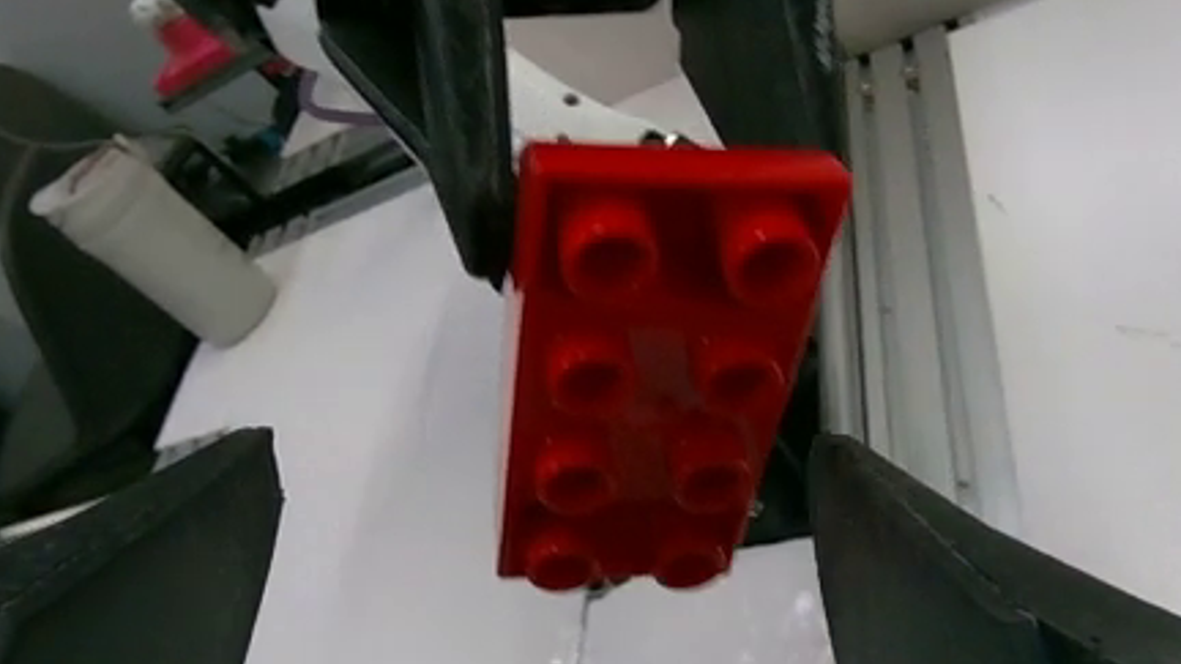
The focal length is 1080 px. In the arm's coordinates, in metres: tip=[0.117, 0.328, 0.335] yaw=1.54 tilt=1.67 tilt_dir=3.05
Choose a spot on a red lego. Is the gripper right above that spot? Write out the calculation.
Red lego: pixel (671, 263)
Spot straight below the gripper: below the picture
Offset right in the picture ≈ 0.036 m
Offset up in the picture ≈ -0.013 m, ignoring height (the point only appears above the landing spot because of the viewpoint)
Picture right, in the arm's axes = (cos(yaw), sin(yaw)) = (cos(1.54), sin(1.54)) = (0.031, 1.000)
Picture up, in the arm's axes = (-sin(yaw), cos(yaw)) = (-1.000, 0.031)
Move = offset right × picture right + offset up × picture up = 0.036 × (0.031, 1.000) + (-0.013) × (-1.000, 0.031) = (0.014, 0.036) m
Target = tip + move = (0.117, 0.328) + (0.014, 0.036) = (0.131, 0.364) m
Length of the move = √(0.014² + 0.036²) = 0.039 m
Lined up (within 0.02 m)? 0.039 ≥ 0.02, so no
